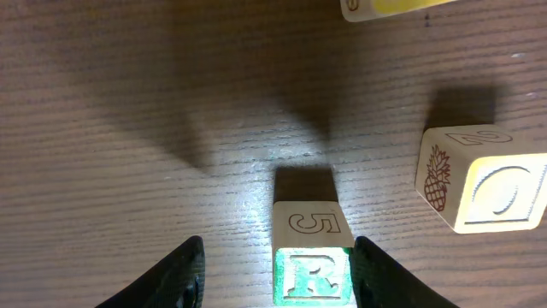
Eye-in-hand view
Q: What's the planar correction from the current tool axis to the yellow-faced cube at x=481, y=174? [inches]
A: 2.6 right, then 1.1 up
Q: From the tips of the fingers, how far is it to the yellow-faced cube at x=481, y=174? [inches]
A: 2.9
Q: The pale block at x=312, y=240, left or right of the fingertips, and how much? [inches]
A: 0.6 right
